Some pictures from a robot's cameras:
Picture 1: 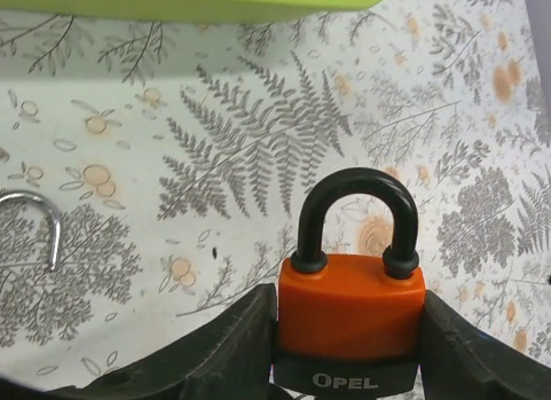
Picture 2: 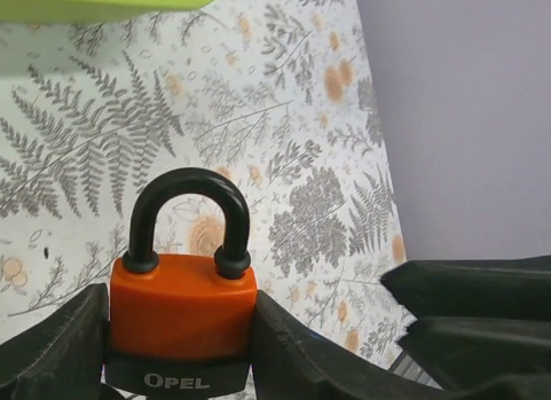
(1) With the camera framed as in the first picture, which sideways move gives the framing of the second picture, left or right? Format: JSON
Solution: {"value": "right"}
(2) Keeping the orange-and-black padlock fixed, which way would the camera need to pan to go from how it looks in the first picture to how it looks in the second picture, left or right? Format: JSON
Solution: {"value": "right"}
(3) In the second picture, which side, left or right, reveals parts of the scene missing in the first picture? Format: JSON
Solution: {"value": "right"}
